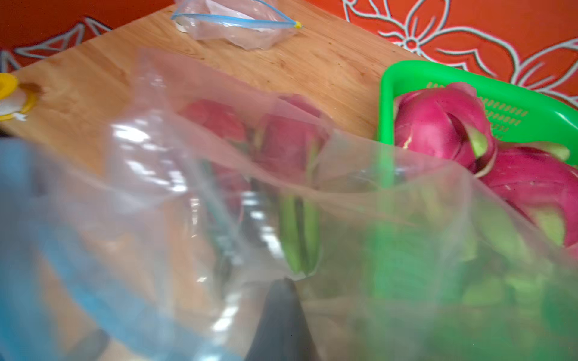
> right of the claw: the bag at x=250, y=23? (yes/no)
No
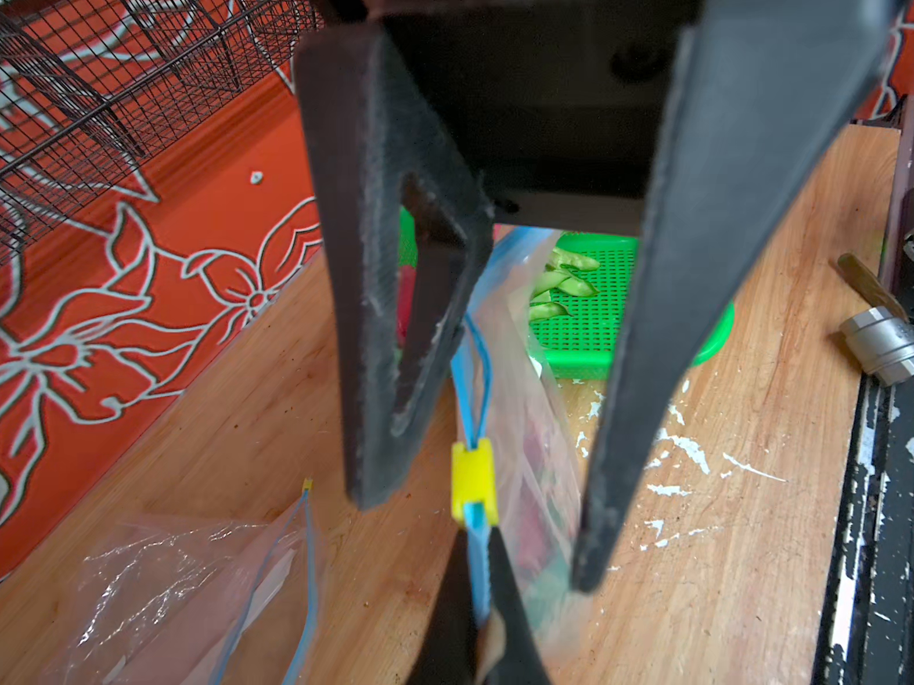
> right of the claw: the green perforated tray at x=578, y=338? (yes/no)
Yes
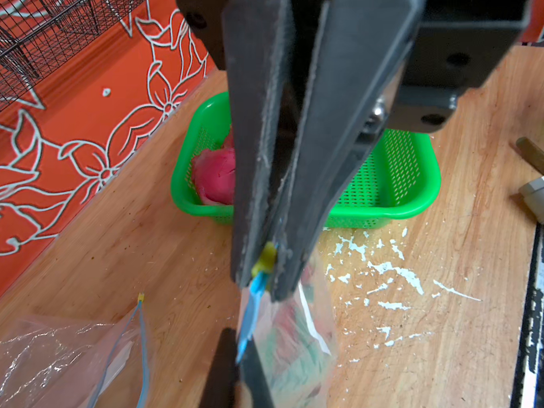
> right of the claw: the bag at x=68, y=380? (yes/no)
No
